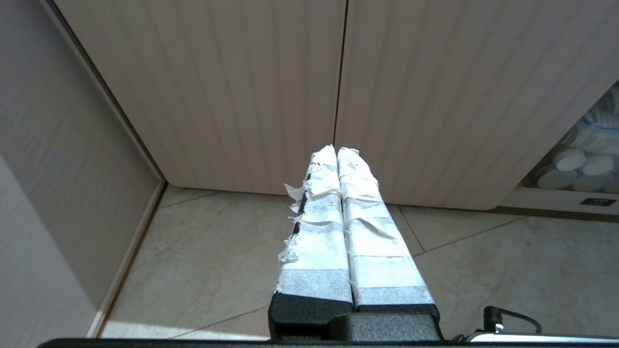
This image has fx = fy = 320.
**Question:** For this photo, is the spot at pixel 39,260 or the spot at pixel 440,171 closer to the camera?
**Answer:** spot at pixel 39,260

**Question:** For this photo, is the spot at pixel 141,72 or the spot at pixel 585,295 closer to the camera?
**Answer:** spot at pixel 141,72

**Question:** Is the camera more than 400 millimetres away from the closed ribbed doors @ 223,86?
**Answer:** yes

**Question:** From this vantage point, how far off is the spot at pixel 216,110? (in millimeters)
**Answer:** 605

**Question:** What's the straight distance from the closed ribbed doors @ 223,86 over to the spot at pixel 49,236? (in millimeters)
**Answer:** 400

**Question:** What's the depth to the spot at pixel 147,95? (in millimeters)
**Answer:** 593

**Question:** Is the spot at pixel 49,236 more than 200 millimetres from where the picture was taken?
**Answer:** yes

